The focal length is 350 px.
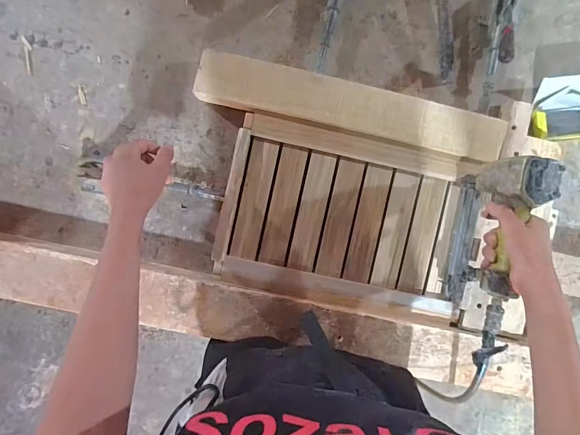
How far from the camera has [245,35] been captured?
624 millimetres

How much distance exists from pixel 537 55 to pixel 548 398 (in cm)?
59.1

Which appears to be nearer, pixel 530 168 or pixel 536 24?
pixel 530 168

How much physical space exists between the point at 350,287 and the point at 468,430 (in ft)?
4.163

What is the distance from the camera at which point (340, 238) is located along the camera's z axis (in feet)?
2.046

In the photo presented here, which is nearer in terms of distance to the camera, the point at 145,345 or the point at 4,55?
the point at 4,55

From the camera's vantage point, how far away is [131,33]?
0.625 m

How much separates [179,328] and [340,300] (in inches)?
11.06

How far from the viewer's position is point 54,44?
0.631m

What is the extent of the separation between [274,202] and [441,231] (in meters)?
0.305

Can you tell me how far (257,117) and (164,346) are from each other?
3.928 feet

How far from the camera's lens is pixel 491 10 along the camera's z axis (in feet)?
1.965

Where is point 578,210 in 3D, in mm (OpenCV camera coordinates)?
(560, -13, 628)

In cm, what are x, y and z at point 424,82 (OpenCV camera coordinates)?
(25.2, -25.2, 62.1)

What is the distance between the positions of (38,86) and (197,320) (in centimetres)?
48.8

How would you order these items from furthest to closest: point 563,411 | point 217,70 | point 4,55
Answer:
point 4,55 → point 217,70 → point 563,411

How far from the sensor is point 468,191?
0.564 meters

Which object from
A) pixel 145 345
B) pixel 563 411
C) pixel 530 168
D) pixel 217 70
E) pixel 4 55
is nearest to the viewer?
pixel 563 411

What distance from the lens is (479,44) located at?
61.0 cm

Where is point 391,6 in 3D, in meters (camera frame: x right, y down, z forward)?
(0.188, -0.390, 0.613)

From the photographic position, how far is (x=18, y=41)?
632 mm

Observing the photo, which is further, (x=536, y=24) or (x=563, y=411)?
(x=536, y=24)

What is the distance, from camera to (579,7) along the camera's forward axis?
23.35 inches
